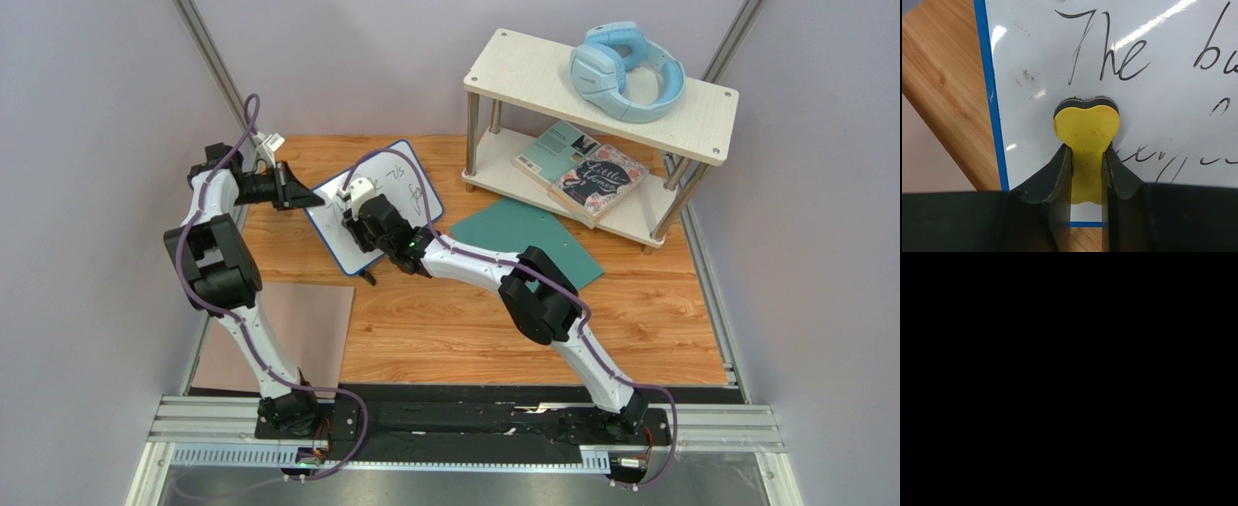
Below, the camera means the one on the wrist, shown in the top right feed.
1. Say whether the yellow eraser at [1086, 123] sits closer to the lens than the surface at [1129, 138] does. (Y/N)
Y
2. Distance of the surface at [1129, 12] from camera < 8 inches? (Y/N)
Y
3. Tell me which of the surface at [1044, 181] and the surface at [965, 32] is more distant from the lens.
surface at [965, 32]
